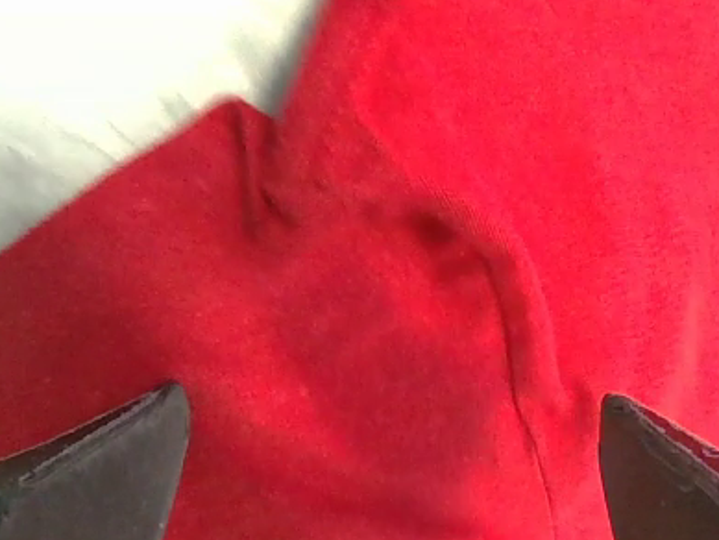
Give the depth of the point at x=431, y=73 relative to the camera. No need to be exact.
0.16 m
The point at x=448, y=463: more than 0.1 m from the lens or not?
Yes
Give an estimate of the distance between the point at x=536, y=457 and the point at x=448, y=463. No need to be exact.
0.03 m
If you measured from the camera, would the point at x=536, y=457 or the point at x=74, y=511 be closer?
The point at x=74, y=511
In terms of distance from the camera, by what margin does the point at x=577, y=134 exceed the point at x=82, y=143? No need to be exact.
0.04 m
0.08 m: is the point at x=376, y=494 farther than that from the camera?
Yes
